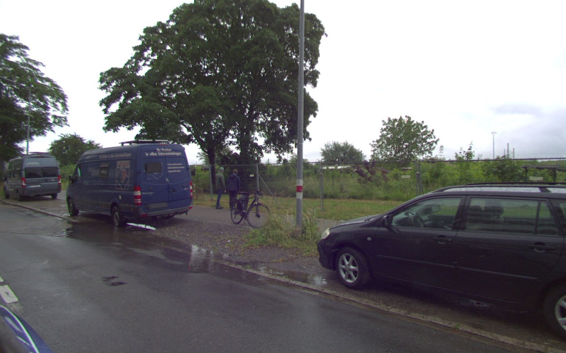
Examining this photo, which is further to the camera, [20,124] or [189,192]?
[20,124]

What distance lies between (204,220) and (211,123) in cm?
1174

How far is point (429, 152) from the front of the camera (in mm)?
66250

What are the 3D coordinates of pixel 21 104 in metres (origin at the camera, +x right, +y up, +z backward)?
(-22.66, 6.09, -29.33)

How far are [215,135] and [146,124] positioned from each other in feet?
16.5

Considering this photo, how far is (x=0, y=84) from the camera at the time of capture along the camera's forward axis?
99.0 ft

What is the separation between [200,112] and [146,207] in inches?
497

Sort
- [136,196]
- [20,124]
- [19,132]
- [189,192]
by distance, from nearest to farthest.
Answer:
[136,196], [189,192], [20,124], [19,132]

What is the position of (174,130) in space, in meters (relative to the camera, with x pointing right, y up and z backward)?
(-7.31, 3.04, -22.58)

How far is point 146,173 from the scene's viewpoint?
10240mm

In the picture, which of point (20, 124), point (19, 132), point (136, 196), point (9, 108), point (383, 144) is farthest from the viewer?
point (383, 144)

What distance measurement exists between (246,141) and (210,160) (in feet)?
24.6

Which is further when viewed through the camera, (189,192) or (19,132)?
(19,132)

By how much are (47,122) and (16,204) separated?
32.9ft

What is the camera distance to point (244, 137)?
23651mm

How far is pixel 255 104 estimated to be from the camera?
22.8 meters

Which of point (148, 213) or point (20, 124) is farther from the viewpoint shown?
point (20, 124)

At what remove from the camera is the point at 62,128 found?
1178 inches

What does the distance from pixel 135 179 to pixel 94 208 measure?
118 inches

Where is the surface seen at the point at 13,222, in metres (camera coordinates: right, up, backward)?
(-9.27, -1.55, -11.80)

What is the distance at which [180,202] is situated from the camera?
10946 mm

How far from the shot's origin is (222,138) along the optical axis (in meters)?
24.0

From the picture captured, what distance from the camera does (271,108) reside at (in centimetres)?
2306
